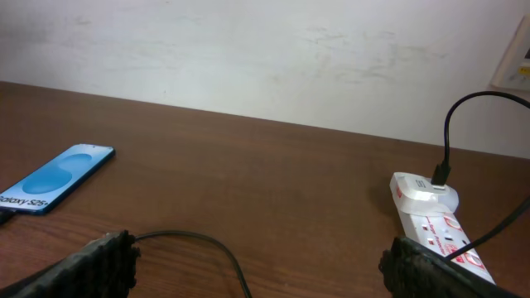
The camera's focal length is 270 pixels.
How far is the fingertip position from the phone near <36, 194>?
about 14.9 in
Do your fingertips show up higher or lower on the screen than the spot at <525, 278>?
higher
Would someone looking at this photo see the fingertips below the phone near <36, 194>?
yes
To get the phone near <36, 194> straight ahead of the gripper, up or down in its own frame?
down
